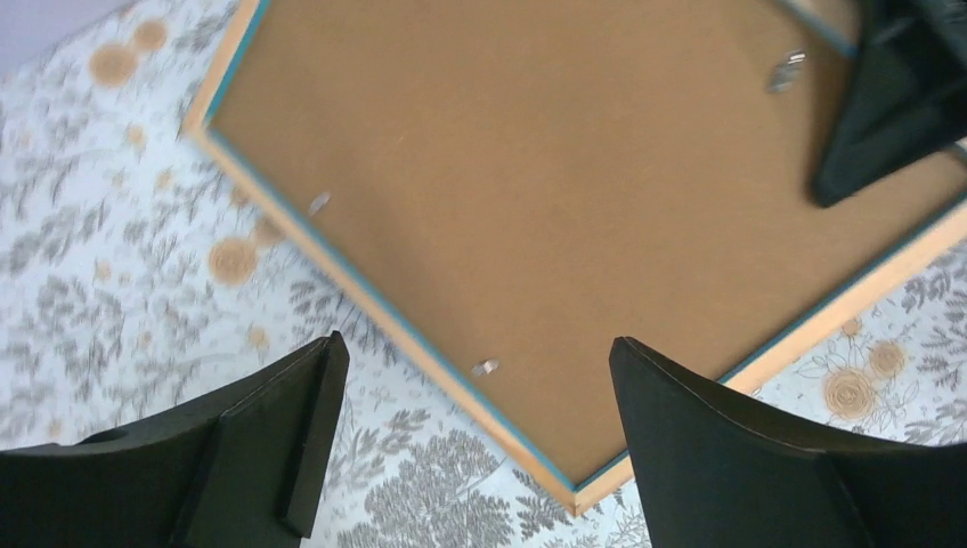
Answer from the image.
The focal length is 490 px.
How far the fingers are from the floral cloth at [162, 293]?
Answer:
0.363 meters
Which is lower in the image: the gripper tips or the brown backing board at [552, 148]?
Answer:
The gripper tips
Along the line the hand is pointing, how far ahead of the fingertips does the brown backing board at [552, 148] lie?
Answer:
0.182 meters
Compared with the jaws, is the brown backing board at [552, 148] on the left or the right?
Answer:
Right
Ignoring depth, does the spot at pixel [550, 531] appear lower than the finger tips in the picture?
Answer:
Yes
